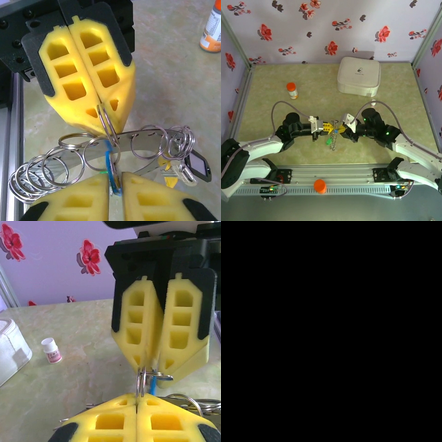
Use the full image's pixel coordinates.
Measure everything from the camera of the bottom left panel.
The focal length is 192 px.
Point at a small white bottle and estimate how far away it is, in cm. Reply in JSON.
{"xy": [52, 350], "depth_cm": 39.6}
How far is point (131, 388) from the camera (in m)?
0.326
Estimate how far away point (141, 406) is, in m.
0.075
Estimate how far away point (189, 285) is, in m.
0.108
